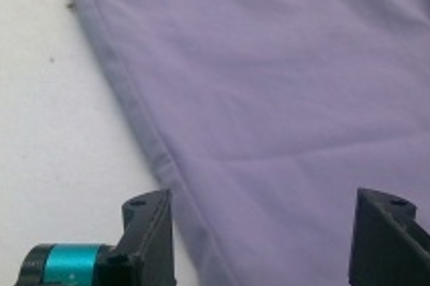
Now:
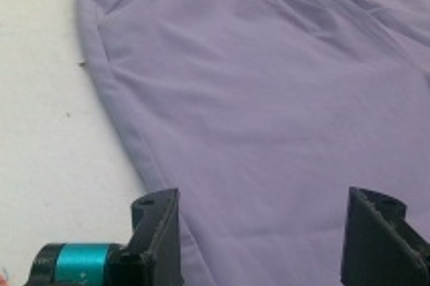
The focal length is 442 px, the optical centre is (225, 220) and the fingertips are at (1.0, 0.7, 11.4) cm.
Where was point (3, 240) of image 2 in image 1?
out of view
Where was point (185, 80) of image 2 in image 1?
[178, 9]
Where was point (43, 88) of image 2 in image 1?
[26, 31]
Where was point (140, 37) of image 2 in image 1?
out of view
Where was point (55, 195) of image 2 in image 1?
[34, 147]
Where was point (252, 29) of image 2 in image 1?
out of view
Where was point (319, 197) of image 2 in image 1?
[310, 118]
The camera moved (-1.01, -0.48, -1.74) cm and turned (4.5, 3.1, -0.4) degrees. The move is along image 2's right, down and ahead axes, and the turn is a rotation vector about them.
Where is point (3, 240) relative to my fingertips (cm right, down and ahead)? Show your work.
In image 1: out of view, so can't triangulate
Depth ≈ 15.1 cm
Right of the camera = (x − centre x) × depth / focal length = (3 − 225) × 15.1 / 442 = -7.6 cm
Down from the camera = (y − centre y) × depth / focal length = (240 − 220) × 15.1 / 442 = 0.7 cm
From the fingertips = (right, down, depth) − fingertips = (-7.6, 0.7, 15.1) − (1.0, 0.7, 11.4) = (-8.6, 0.0, 3.7) cm
If I closed now, would that point be between the fingertips? no
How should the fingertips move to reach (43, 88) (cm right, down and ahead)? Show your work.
In image 1: (26, 31)
Lens distortion: small
Without the rotation = (26, 31) rotated by (-4.5, -3.1, 0.4) degrees = (4, 65)
Disparity in x = 4 − 43 = -39 px
Pixels from centre = 4 − 225 = -221 px
Depth = (focal length × move right − pixels from centre × move ahead) / disparity = (442 × (-1.01) − (-221) × (-1.74)) / (-39) = (-446.42 − 384.54) / (-39) = -830.96 / (-39) = 21.3 cm
Right of the camera = (x − centre x) × depth / focal length = (43 − 225) × 21.3 / 442 = -8.8 cm
Down from the camera = (y − centre y) × depth / focal length = (88 − 220) × 21.3 / 442 = -6.4 cm
From the fingertips = (right, down, depth) − fingertips = (-8.8, -6.4, 21.3) − (1.0, 0.7, 11.4) = (-9.8, -7.1, 9.9) cm
If I closed now, would that point be between the fingertips? no
